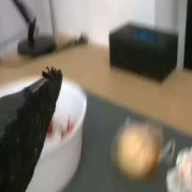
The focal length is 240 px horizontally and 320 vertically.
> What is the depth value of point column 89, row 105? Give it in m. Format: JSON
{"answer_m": 0.653}
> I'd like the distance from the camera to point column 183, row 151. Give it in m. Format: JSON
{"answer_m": 0.489}
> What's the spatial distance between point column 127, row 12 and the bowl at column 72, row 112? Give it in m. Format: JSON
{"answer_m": 0.465}
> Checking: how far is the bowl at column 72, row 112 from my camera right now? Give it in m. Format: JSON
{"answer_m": 0.528}
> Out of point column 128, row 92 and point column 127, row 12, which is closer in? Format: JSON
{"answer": "point column 128, row 92"}
